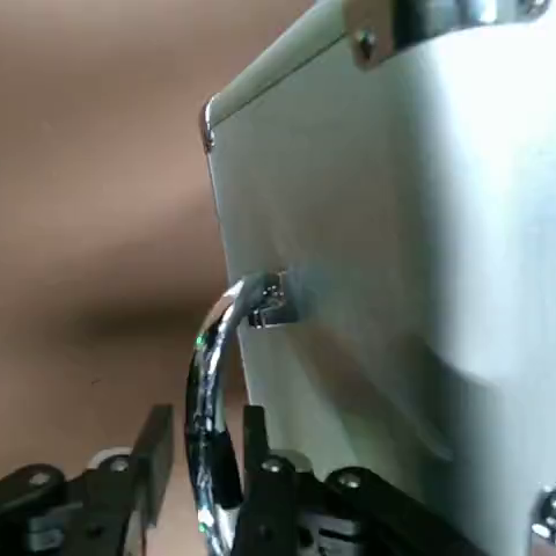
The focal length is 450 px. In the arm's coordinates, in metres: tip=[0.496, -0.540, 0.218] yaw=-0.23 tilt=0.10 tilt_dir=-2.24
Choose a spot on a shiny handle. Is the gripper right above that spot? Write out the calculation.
Shiny handle: pixel (203, 395)
Going straight down, the gripper lands at: (208, 430)
Gap right in the picture ~ -0.001 m
Gap up in the picture ~ 0.017 m
Picture right, in the arm's axes = (cos(yaw), sin(yaw)) = (cos(-0.23), sin(-0.23)) = (0.974, -0.228)
Picture up, in the arm's axes = (-sin(yaw), cos(yaw)) = (0.228, 0.974)
Move = gap right * picture right + gap up * picture up = -0.001 * (0.974, -0.228) + 0.017 * (0.228, 0.974) = (0.003, 0.017) m
Goal = tip + move = (0.496, -0.540) + (0.003, 0.017) = (0.499, -0.523) m
Length of the move = sqrt(0.003**2 + 0.017**2) = 0.017 m
Lined up (within 0.02 m)? 0.017 < 0.02, so yes
